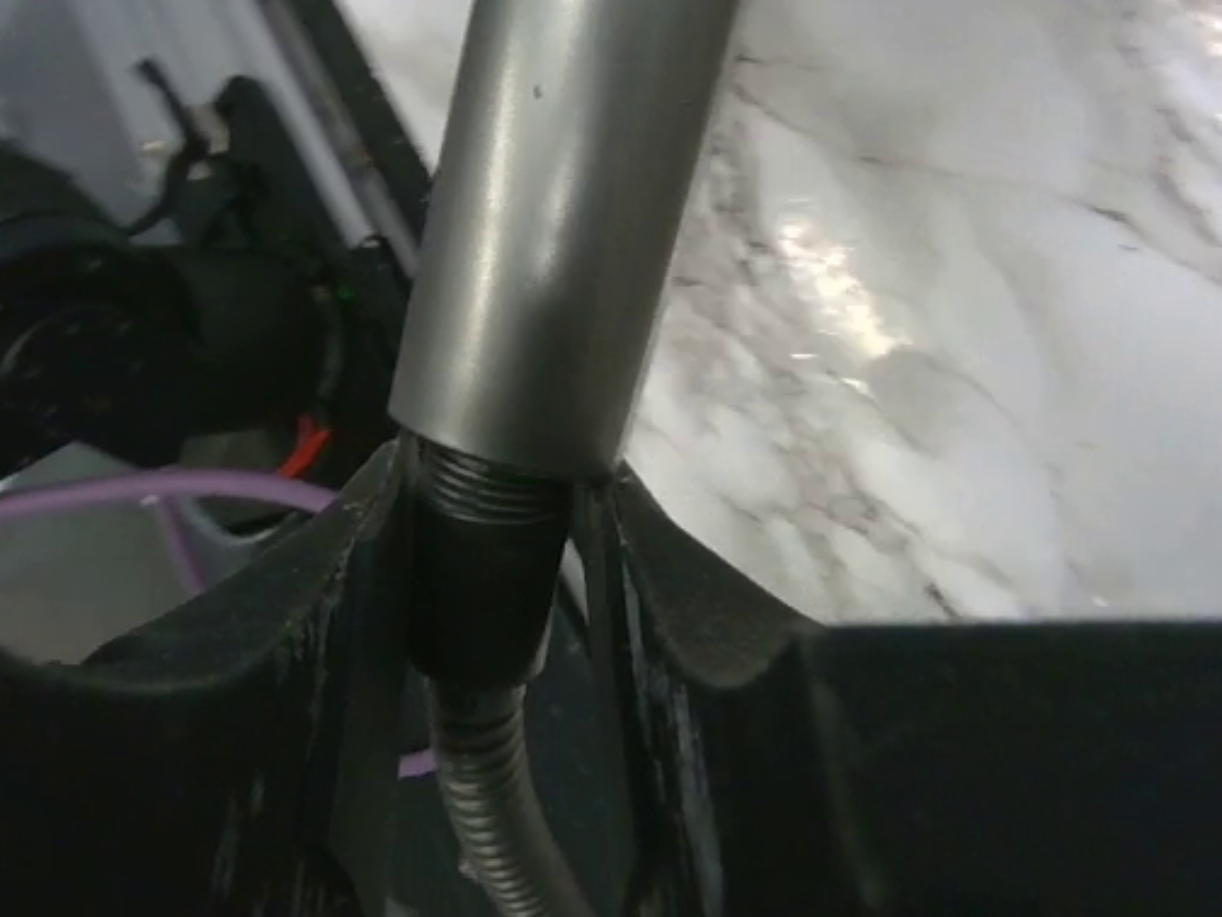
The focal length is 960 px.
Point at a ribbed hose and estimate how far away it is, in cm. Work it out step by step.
Position in the image: (512, 850)
Endpoints: (452, 819), (533, 794)
Size in the image = √((533 − 452)² + (819 − 794)²) = 85 px
Actual size ≈ 1.1 cm
Depth = focal length × actual size / size in the image = 960 × 1.1 / 85 = 12.4 cm
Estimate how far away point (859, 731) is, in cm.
3.2
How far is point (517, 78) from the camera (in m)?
0.11
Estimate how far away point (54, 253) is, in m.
0.22
